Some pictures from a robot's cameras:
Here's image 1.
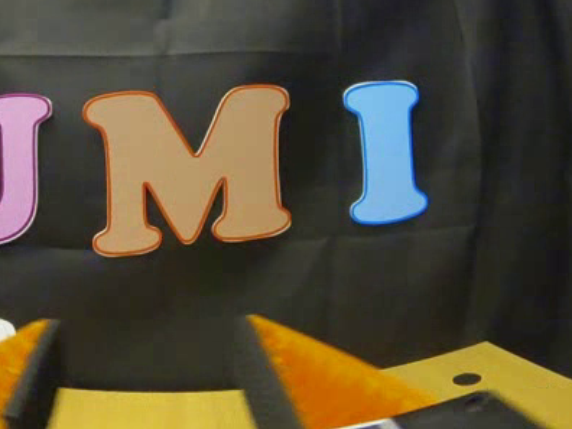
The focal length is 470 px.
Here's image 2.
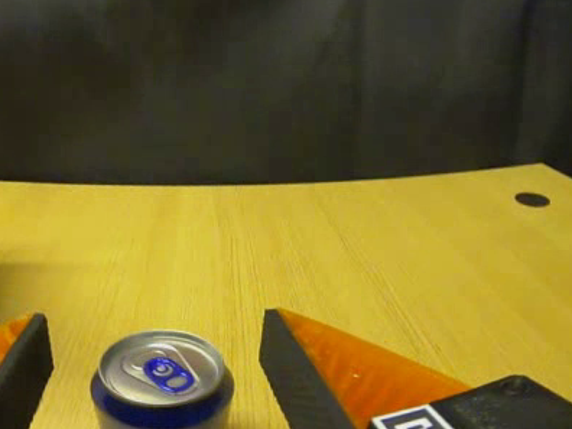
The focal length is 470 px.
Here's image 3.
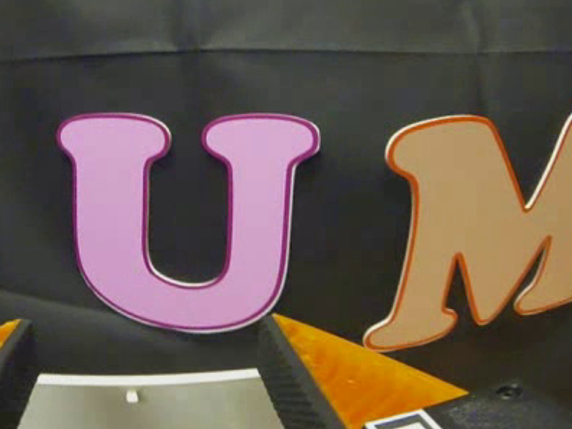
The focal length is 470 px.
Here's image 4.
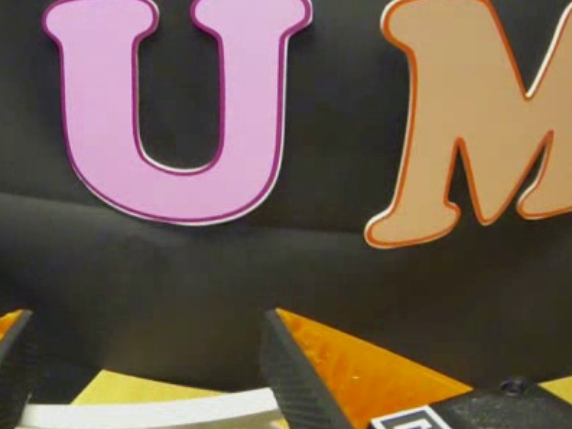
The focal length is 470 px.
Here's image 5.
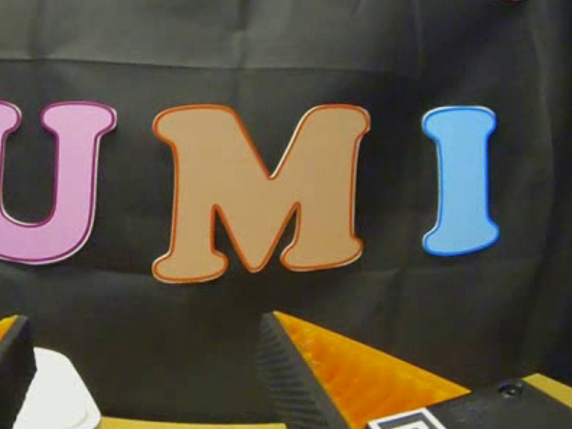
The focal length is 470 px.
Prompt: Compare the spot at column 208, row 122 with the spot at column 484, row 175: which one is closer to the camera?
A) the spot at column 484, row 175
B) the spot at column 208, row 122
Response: B

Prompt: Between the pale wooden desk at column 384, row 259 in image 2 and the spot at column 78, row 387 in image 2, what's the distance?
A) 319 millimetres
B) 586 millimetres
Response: A

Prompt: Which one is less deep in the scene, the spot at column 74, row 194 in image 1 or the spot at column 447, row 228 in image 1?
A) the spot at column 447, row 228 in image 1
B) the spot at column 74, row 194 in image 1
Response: B

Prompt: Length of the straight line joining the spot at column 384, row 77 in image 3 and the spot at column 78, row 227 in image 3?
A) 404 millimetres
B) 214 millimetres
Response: A

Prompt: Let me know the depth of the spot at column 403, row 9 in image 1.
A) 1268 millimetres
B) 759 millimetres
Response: B

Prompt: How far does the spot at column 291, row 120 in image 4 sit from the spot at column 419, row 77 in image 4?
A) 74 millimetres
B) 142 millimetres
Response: B

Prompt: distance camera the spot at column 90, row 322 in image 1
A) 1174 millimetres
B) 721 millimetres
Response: B

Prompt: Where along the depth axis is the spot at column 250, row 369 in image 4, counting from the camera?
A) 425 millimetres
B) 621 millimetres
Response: B

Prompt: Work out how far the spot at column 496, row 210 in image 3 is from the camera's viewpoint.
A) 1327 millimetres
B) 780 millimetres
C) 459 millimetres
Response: C

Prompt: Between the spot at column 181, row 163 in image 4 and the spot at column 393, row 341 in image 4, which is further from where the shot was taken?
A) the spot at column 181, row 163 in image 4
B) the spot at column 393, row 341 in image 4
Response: B

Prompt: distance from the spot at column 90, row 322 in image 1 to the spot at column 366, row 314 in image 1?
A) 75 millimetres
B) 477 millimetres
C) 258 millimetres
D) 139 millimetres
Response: B

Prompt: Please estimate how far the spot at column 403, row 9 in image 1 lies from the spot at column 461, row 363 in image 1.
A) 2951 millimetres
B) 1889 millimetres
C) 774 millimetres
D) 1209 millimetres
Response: C

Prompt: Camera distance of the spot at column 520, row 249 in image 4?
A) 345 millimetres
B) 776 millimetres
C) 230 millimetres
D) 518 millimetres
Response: D

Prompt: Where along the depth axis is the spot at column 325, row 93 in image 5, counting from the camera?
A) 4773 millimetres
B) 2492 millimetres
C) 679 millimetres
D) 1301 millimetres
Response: C

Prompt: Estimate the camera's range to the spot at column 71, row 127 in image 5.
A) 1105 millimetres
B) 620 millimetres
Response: B

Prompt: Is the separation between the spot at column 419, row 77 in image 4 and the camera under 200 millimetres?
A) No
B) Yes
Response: A

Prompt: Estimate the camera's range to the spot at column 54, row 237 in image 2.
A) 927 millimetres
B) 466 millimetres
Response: B

